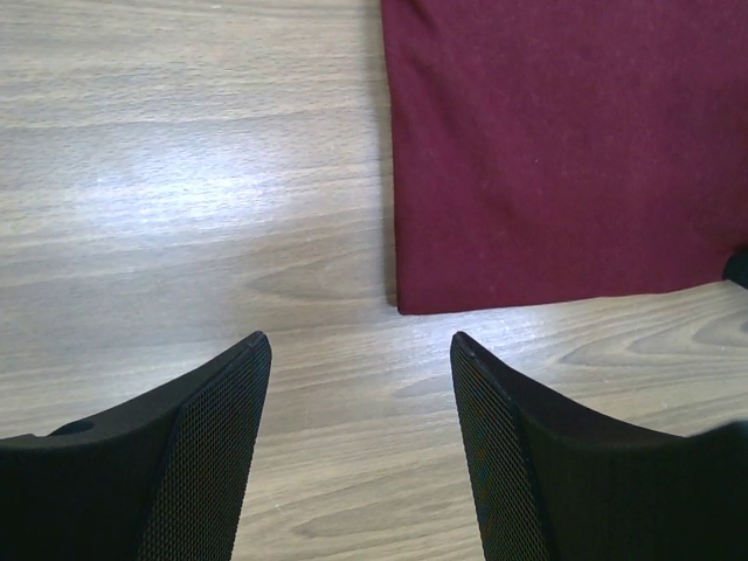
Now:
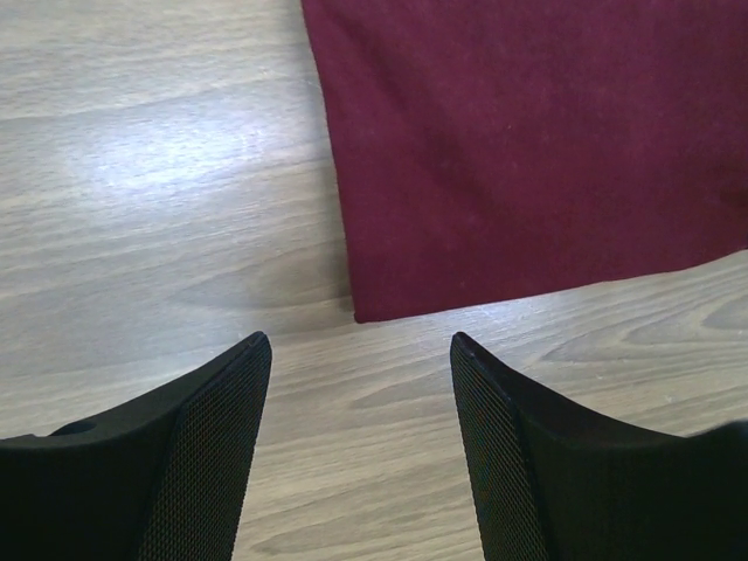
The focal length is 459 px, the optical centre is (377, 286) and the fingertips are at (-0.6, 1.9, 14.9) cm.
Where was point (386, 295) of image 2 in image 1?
[429, 293]
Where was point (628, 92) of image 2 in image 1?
[630, 142]
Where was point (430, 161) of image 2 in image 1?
[473, 182]
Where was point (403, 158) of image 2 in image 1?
[453, 176]
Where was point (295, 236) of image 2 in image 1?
[360, 238]
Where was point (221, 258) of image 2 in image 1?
[296, 253]
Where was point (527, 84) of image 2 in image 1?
[552, 128]
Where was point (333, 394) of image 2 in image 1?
[379, 382]
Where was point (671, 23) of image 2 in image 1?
[664, 93]
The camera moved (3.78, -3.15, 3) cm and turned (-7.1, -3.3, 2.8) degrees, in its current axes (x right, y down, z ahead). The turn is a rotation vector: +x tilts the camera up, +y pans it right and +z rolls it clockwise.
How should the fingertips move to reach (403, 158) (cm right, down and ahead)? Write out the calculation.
Same point in image 1: (453, 176)
Lens distortion: small
Without the rotation = (453, 176) rotated by (7.1, 3.3, -2.8) degrees = (477, 108)
Shift in x = 477 - 403 = 74 px
Pixels from centre = 477 - 377 = 100 px
Depth = (focal length * move right - pixels from centre * move ahead) / shift = (459 * 3.78 - 100 * 3) / 74 = (1735.02 - 300) / 74 = 1435.02 / 74 = 19.4 cm
Right of the camera = (x - centre x) * depth / focal length = (403 - 377) * 19.4 / 459 = 1.1 cm
Down from the camera = (y - centre y) * depth / focal length = (158 - 286) * 19.4 / 459 = -5.4 cm
From the fingertips = (right, down, depth) - fingertips = (1.1, -5.4, 19.4) - (-0.6, 1.9, 14.9) = (1.7, -7.3, 4.5) cm
Between the fingers? no
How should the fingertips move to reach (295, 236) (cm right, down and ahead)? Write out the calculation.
Same point in image 1: (360, 238)
Lens distortion: small
Without the rotation = (360, 238) rotated by (7.1, 3.3, -2.8) degrees = (383, 180)
Shift in x = 383 - 295 = 88 px
Pixels from centre = 383 - 377 = 6 px
Depth = (focal length * move right - pixels from centre * move ahead) / shift = (459 * 3.78 - 6 * 3) / 88 = (1735.02 - 18) / 88 = 1717.02 / 88 = 19.5 cm
Right of the camera = (x - centre x) * depth / focal length = (295 - 377) * 19.5 / 459 = -3.5 cm
Down from the camera = (y - centre y) * depth / focal length = (236 - 286) * 19.5 / 459 = -2.1 cm
From the fingertips = (right, down, depth) - fingertips = (-3.5, -2.1, 19.5) - (-0.6, 1.9, 14.9) = (-2.9, -4.0, 4.6) cm
Between the fingers? no
